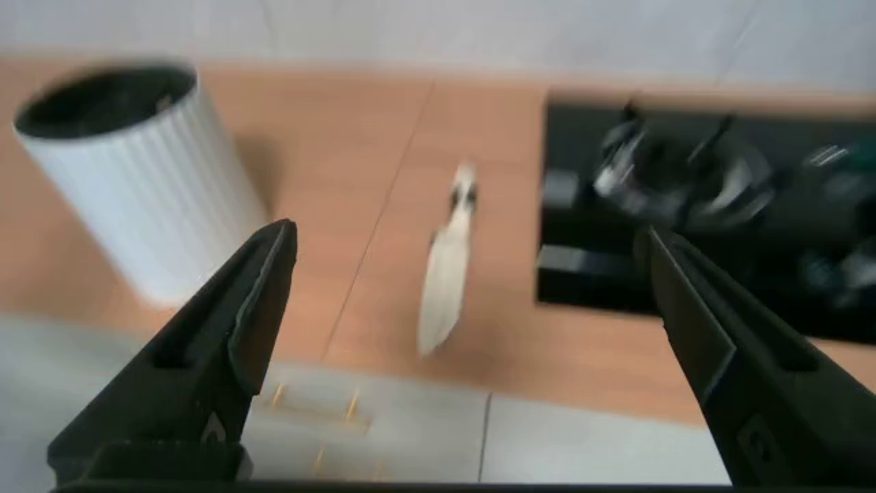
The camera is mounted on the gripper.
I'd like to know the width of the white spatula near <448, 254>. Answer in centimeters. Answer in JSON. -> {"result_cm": 4}
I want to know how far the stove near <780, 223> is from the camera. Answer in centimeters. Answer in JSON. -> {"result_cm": 49}
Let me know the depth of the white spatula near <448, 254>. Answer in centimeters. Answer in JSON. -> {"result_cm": 46}
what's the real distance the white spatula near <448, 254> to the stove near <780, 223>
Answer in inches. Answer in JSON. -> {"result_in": 15}
